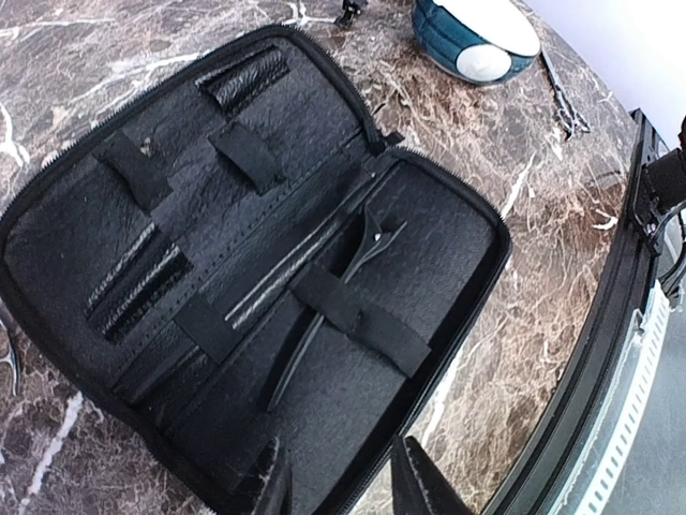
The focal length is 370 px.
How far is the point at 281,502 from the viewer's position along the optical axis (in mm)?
84

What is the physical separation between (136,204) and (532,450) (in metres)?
0.27

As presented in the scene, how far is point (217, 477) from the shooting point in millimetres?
139

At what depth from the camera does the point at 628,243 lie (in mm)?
295

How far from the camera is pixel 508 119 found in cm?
28.5

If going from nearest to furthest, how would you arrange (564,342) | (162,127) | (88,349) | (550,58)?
(88,349)
(162,127)
(564,342)
(550,58)

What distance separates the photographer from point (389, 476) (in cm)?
16.9

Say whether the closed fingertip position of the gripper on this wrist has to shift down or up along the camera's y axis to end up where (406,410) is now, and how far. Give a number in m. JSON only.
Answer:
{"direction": "down", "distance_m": 0.019}

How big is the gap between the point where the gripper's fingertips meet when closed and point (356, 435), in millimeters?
72

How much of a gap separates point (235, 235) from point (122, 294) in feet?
0.20

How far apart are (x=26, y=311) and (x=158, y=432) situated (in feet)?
0.27

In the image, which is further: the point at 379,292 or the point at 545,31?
the point at 545,31

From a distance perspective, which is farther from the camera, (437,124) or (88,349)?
(437,124)

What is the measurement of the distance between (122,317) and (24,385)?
7.4cm

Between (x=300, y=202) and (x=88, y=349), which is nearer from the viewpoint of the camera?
(x=88, y=349)

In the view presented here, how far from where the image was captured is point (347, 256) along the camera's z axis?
0.608ft

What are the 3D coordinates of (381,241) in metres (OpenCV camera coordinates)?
(0.023, -0.008, 0.181)

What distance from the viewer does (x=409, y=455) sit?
0.08 meters

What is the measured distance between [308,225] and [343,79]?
0.315 ft

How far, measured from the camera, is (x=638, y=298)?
0.902 ft

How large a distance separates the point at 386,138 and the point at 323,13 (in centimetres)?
14.1

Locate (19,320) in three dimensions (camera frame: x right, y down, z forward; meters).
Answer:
(-0.137, 0.027, 0.118)

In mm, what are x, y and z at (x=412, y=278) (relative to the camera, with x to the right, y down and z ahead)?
(41, 10, 190)

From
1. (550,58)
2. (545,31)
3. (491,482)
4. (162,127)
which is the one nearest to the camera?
(162,127)

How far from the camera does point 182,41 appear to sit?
0.709ft

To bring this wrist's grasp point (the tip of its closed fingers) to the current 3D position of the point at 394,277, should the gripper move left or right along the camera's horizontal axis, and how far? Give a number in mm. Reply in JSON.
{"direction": "right", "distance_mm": 29}

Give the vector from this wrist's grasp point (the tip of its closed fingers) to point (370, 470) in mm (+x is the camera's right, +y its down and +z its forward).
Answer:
(15, 48, 64)
